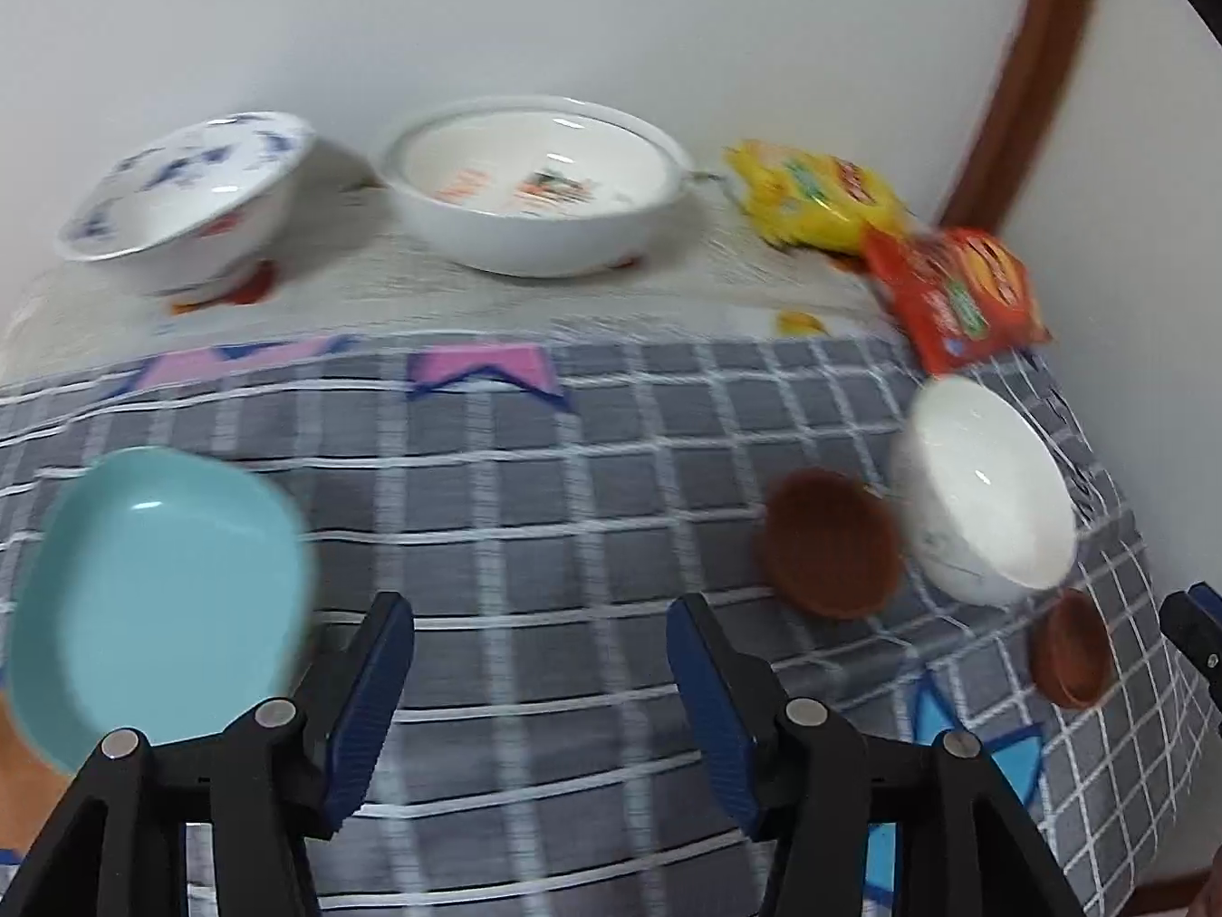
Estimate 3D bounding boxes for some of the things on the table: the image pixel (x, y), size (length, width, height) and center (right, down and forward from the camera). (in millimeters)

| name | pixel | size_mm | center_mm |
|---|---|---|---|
| small brown bowl | [829, 546] | [70, 64, 25] | [97, 41, 240] |

